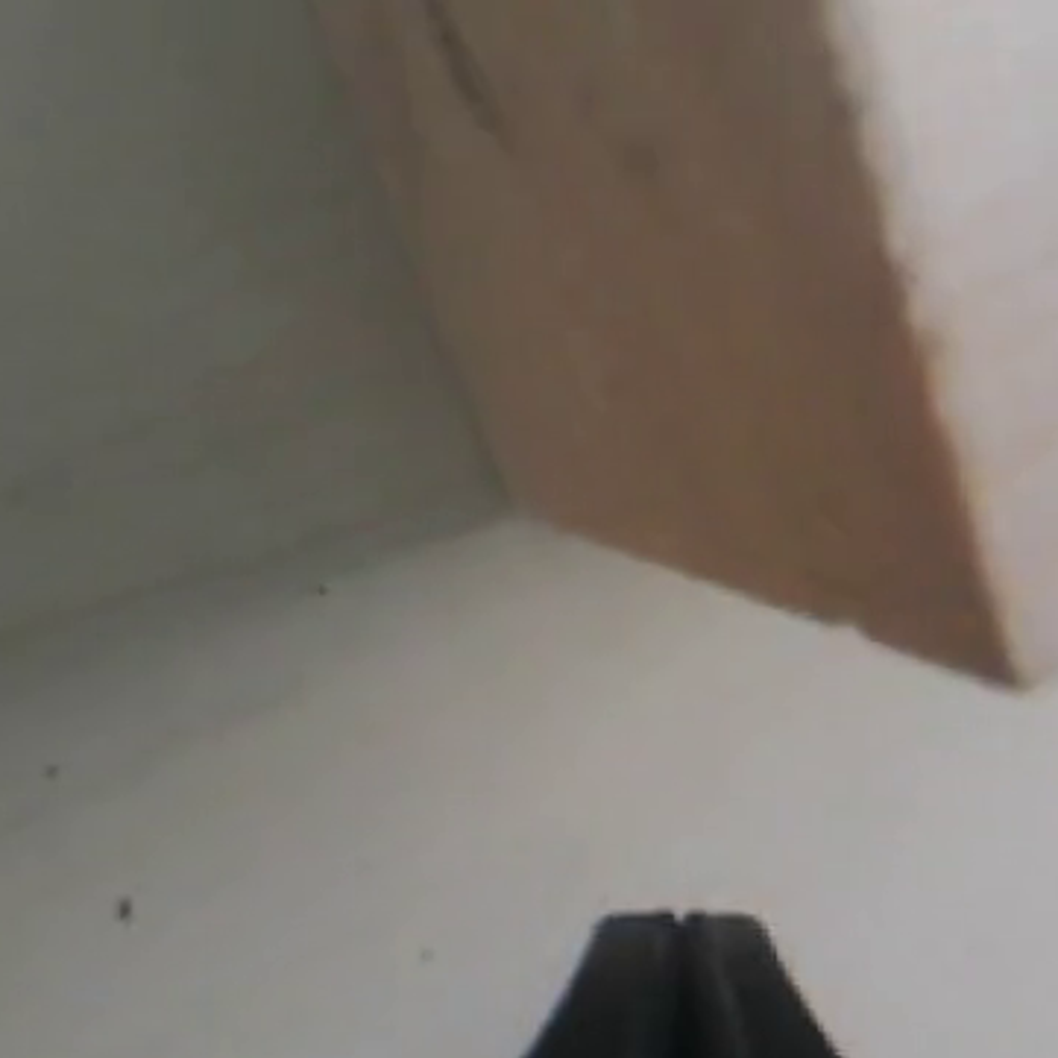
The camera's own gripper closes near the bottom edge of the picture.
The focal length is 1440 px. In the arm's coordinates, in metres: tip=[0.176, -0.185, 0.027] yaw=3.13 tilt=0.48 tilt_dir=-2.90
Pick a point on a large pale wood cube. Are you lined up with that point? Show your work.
Large pale wood cube: pixel (948, 323)
Where the gripper would land: (529, 860)
Error right in the picture ≈ -0.010 m, after correcting for the viewing angle (in raw pixels, the point is right of the landing spot)
Error up in the picture ≈ 0.058 m
Picture right, in the arm's axes = (cos(yaw), sin(yaw)) = (cos(3.13), sin(3.13)) = (-1.000, 0.012)
Picture up, in the arm's axes = (-sin(yaw), cos(yaw)) = (-0.012, -1.000)
Move = error right × picture right + error up × picture up = -0.010 × (-1.000, 0.012) + 0.058 × (-0.012, -1.000) = (0.009, -0.058) m
New position = tip + move = (0.176, -0.185) + (0.009, -0.058) = (0.185, -0.243) m
Distance to move = √(0.009² + (-0.058)²) = 0.059 m
Lined up (within 0.02 m)? 0.059 ≥ 0.02, so no
